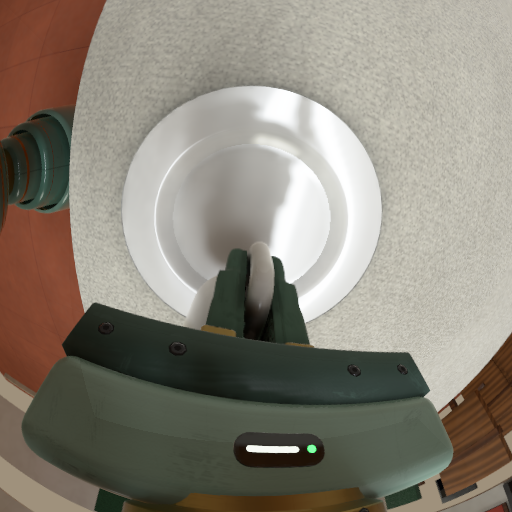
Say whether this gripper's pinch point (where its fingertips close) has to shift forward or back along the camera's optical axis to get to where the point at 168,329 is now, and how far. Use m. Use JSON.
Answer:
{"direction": "back", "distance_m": 0.093}

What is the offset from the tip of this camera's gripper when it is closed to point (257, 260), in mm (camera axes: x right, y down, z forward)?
(2, -4, -42)

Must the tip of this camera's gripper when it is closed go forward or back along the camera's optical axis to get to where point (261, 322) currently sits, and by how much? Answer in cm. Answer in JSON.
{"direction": "back", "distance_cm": 5.3}

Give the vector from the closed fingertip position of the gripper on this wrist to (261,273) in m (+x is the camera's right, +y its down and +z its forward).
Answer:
(0.004, 0.001, -0.050)

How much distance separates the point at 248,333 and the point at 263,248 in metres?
0.04

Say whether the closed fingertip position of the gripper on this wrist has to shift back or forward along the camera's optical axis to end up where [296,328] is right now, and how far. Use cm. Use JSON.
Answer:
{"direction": "back", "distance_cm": 6.1}

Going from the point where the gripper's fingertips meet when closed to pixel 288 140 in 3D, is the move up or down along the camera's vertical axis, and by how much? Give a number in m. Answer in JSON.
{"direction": "up", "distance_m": 0.105}

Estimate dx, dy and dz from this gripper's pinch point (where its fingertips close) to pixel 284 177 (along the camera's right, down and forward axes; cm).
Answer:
(2.8, -7.8, 5.7)

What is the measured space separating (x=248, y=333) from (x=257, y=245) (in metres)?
0.05

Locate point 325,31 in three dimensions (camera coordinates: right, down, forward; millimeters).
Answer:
(65, -210, 146)

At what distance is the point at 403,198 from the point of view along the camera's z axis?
221 millimetres

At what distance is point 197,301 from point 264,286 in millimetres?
74

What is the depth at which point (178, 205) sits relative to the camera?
21.9 cm

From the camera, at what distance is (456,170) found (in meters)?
0.20

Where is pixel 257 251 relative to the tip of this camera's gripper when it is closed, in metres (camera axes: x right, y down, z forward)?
(0.002, -0.009, -0.032)

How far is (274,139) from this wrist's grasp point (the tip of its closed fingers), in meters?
0.11

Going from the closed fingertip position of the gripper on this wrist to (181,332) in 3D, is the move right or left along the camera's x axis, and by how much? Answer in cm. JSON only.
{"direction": "left", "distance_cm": 1.9}

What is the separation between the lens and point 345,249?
0.754 ft

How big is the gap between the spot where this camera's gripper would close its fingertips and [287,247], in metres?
0.10

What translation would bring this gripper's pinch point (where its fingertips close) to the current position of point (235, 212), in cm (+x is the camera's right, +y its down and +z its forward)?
(-1.8, -4.8, 7.1)
